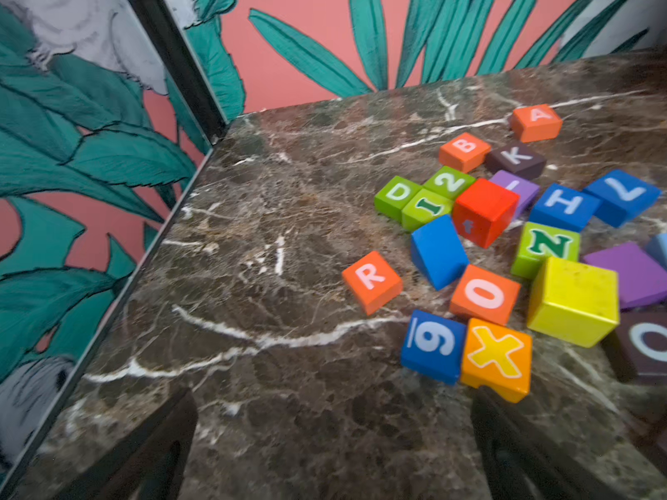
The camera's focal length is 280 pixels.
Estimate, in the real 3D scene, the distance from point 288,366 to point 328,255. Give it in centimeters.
8.4 cm.
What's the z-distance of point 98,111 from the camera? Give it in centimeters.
29.1 cm.
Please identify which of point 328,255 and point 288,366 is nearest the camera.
Point 288,366.
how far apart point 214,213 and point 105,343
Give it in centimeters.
13.6 cm.
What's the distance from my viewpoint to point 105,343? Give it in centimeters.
21.9 cm.
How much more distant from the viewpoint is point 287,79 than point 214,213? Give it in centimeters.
11.1 cm.
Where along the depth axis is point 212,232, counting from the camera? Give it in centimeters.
27.1 cm.
